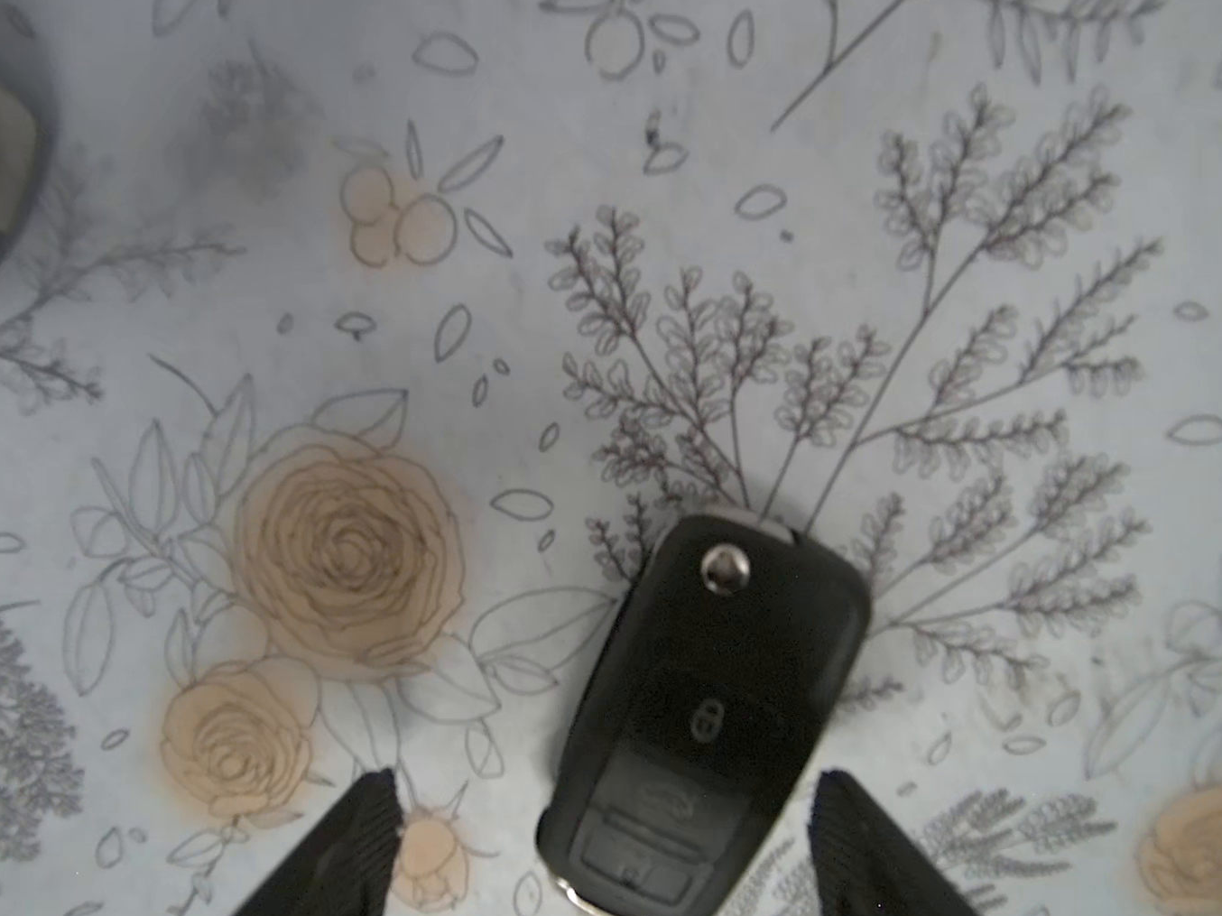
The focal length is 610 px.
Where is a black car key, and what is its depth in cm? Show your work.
Pixel: (741, 626)
Endpoints: (591, 676), (802, 770)
Apparent size = sqrt((802 - 591)^2 + (770 - 676)^2) = 231 px
Physical size: about 3.3 cm
Distance from the camera = focal length * physical size / apparent size = 610 * 3.3 / 231 = 8.7 cm
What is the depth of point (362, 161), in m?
0.090
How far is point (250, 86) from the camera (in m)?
0.088
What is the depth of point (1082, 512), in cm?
9.7
